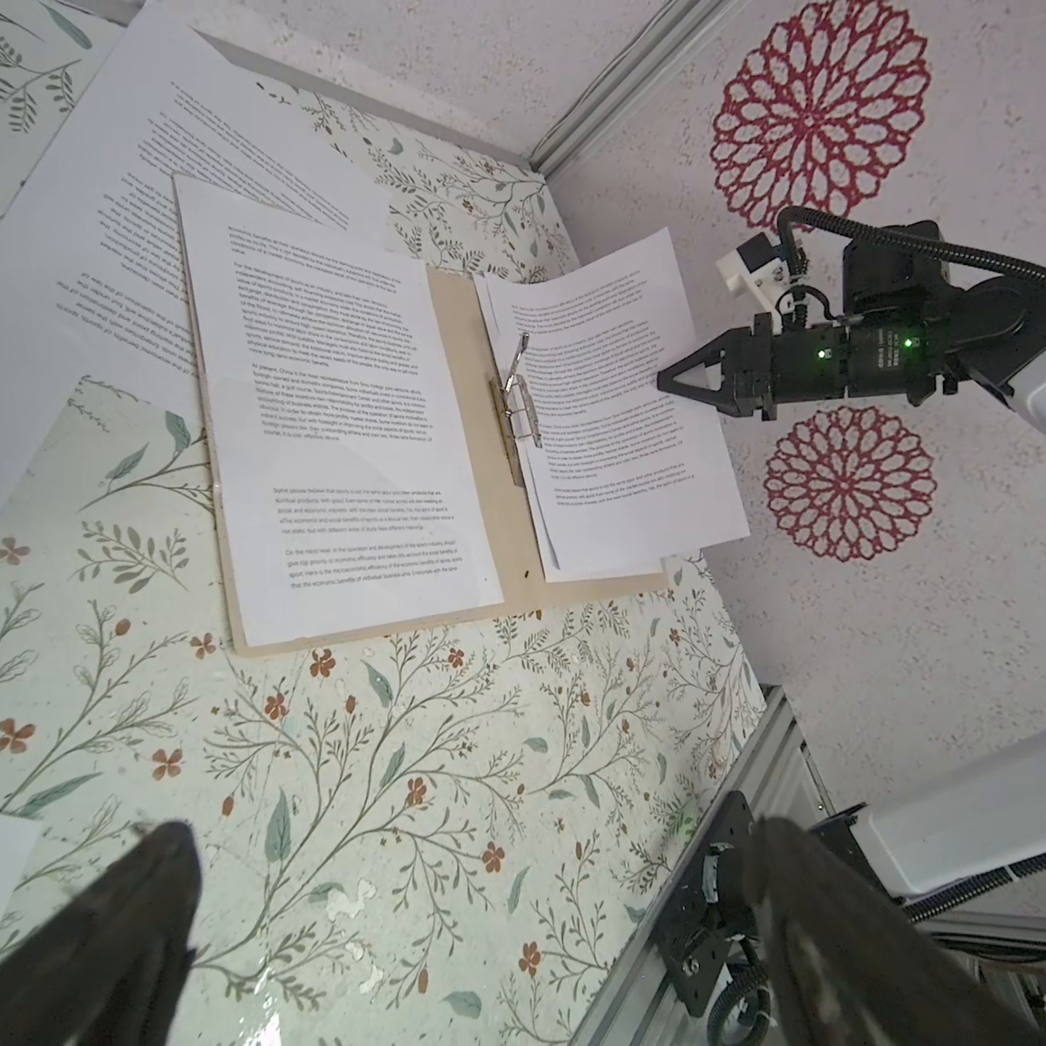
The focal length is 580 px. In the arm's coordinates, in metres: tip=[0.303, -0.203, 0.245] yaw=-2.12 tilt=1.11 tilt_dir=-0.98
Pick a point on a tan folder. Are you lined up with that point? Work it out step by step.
Tan folder: pixel (493, 463)
Spot straight below the gripper: (120, 850)
Error right in the picture ≈ 0.221 m
Error up in the picture ≈ 0.278 m
Picture right, in the arm's axes = (cos(yaw), sin(yaw)) = (cos(-2.12), sin(-2.12)) = (-0.522, -0.853)
Picture up, in the arm's axes = (-sin(yaw), cos(yaw)) = (0.853, -0.522)
Move = error right · picture right + error up · picture up = 0.221 · (-0.522, -0.853) + 0.278 · (0.853, -0.522) = (0.122, -0.334) m
Goal = tip + move = (0.303, -0.203) + (0.122, -0.334) = (0.425, -0.537) m
Distance to move = √(0.122² + (-0.334)²) = 0.356 m
Lined up (within 0.02 m)? 0.356 ≥ 0.02, so no
